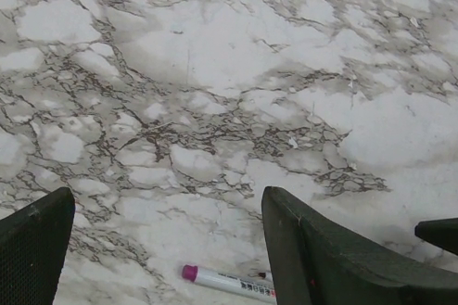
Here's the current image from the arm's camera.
How far apart are the fingertips and the pink-ended pen at [211, 279]?
133 mm.
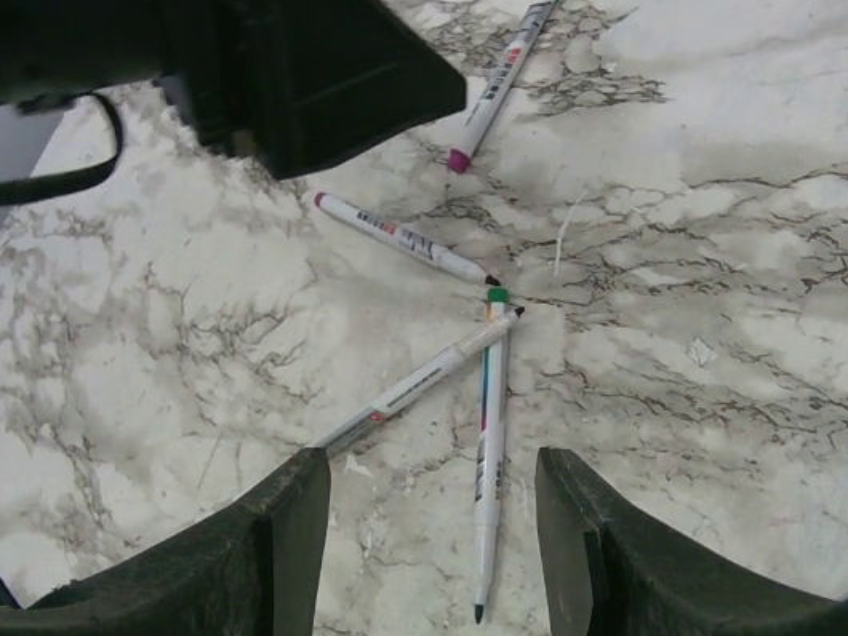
How far apart are the fingertips and the pen at [397, 397]?
157 mm.
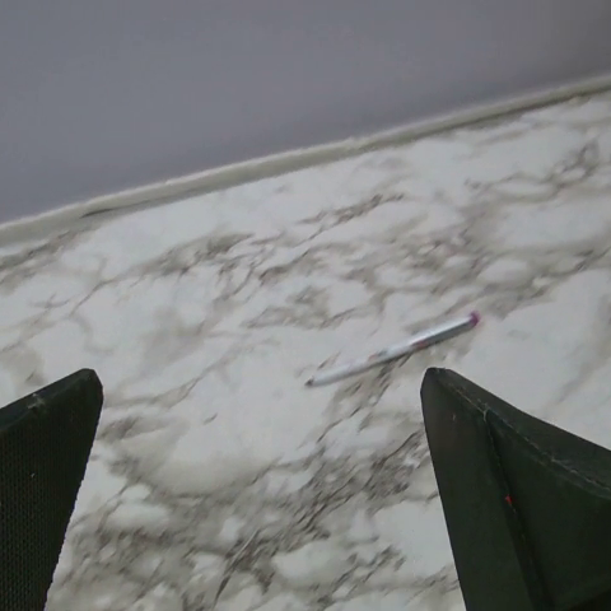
How far apart are the fingertips and the silvery-grey pen at [438, 334]?
259 mm.
